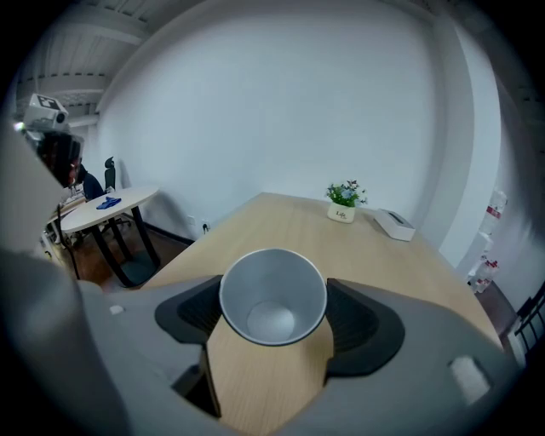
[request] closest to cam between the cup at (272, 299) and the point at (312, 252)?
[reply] cup at (272, 299)
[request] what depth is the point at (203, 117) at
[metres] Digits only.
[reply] 0.766
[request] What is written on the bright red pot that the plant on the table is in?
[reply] The pot is white, not red.
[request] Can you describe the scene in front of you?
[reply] Your gripper is holding a grey cup above a light wooden table. A small potted plant and a white box-like object sit toward the far end, in front of a plain white wall. Off to the left is another table with dark legs and something blue on top.
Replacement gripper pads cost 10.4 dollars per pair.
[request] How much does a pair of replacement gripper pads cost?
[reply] A pair of replacement gripper pads costs 10.4 dollars.
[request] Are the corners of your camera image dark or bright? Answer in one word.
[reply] Dark
